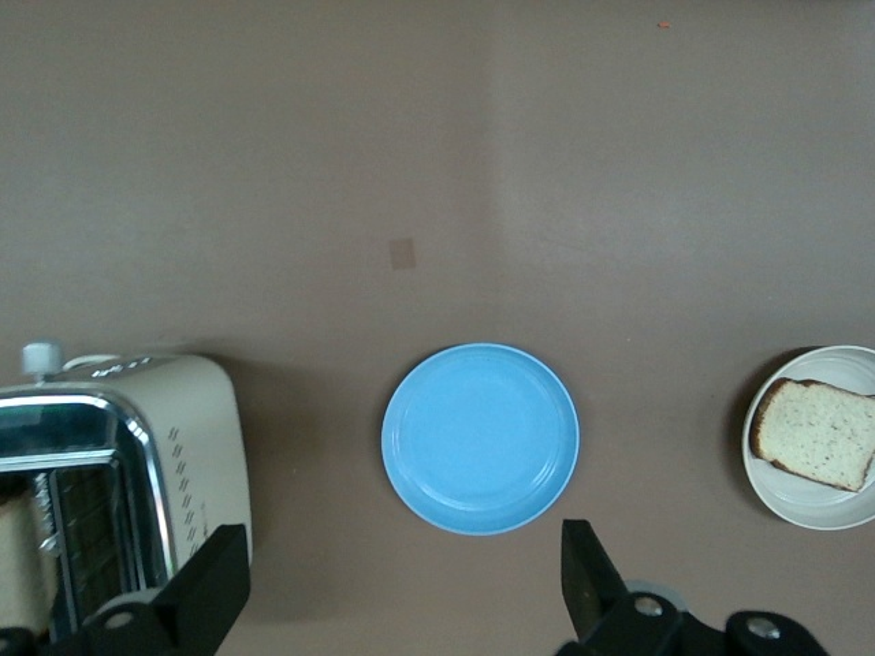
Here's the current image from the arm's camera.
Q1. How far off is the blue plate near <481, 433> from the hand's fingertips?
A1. Roughly 38.7 centimetres.

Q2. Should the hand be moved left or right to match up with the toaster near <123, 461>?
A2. Easy: left.

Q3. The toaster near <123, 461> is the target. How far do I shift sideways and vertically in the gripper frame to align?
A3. In gripper coordinates, pointing the fingers straight at the toaster near <123, 461> calls for a shift of 20.7 centimetres to the left and 4.1 centimetres down.

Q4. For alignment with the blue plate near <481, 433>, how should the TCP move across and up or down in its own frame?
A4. You'd move 5.1 centimetres to the right and 7.4 centimetres down.

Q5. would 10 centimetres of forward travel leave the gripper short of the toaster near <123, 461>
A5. yes

